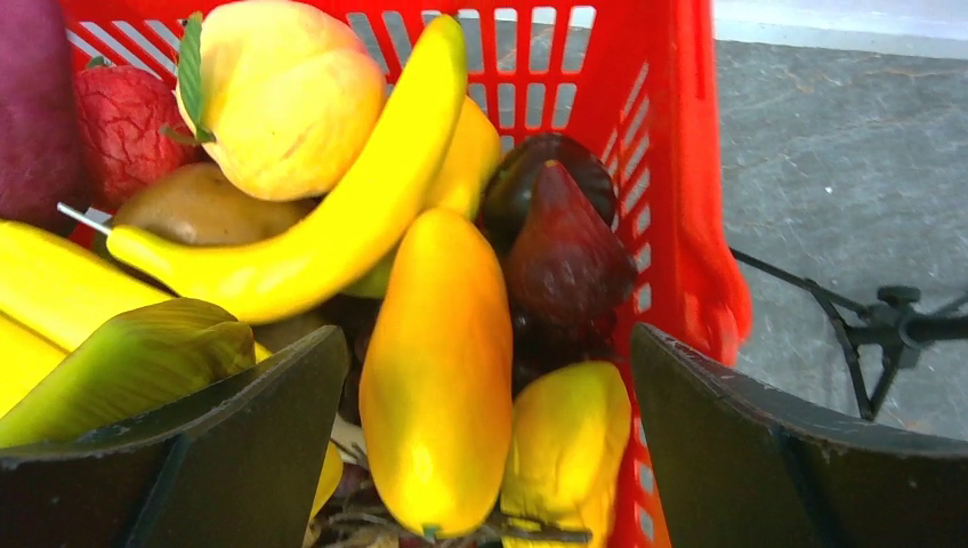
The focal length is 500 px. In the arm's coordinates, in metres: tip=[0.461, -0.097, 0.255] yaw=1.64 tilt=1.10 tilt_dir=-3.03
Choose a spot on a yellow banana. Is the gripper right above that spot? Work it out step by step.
Yellow banana: at (65, 291)
Where the gripper would land: (489, 341)
Offset right in the picture: about -0.156 m
Offset up in the picture: about 0.019 m
Picture right, in the arm's axes = (cos(yaw), sin(yaw)) = (cos(1.64), sin(1.64)) = (-0.069, 0.998)
Picture up, in the arm's axes = (-sin(yaw), cos(yaw)) = (-0.998, -0.069)
Move = offset right * picture right + offset up * picture up = -0.156 * (-0.069, 0.998) + 0.019 * (-0.998, -0.069) = (-0.008, -0.157) m
Target = tip + move = (0.461, -0.097) + (-0.008, -0.157) = (0.453, -0.254) m
Distance to move = sqrt((-0.008)^2 + (-0.157)^2) = 0.157 m
Lined up (within 0.02 m)? 0.157 >= 0.02, so no
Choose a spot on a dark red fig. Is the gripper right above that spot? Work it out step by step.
Dark red fig: at (570, 265)
Where the gripper would land: (489, 341)
Offset right in the picture: about 0.028 m
Offset up in the picture: about 0.027 m
Picture right, in the arm's axes = (cos(yaw), sin(yaw)) = (cos(1.64), sin(1.64)) = (-0.069, 0.998)
Picture up, in the arm's axes = (-sin(yaw), cos(yaw)) = (-0.998, -0.069)
Move = offset right * picture right + offset up * picture up = 0.028 * (-0.069, 0.998) + 0.027 * (-0.998, -0.069) = (-0.029, 0.026) m
Target = tip + move = (0.461, -0.097) + (-0.029, 0.026) = (0.432, -0.071) m
Distance to move = sqrt((-0.029)^2 + 0.026^2) = 0.039 m
Lined up (within 0.02 m)? 0.039 >= 0.02, so no
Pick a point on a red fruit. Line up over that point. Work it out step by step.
Red fruit: at (126, 99)
Where the gripper would land: (489, 341)
Offset right in the picture: about -0.173 m
Offset up in the picture: about 0.116 m
Picture right, in the arm's axes = (cos(yaw), sin(yaw)) = (cos(1.64), sin(1.64)) = (-0.069, 0.998)
Picture up, in the arm's axes = (-sin(yaw), cos(yaw)) = (-0.998, -0.069)
Move = offset right * picture right + offset up * picture up = -0.173 * (-0.069, 0.998) + 0.116 * (-0.998, -0.069) = (-0.104, -0.181) m
Target = tip + move = (0.461, -0.097) + (-0.104, -0.181) = (0.357, -0.278) m
Distance to move = sqrt((-0.104)^2 + (-0.181)^2) = 0.209 m
Lined up before moving (within 0.02 m)? 0.209 >= 0.02, so no
